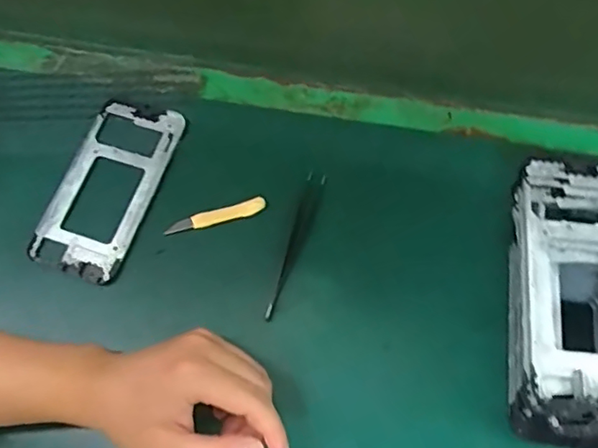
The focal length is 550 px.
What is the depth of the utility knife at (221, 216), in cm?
43.4
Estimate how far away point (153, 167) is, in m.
0.440
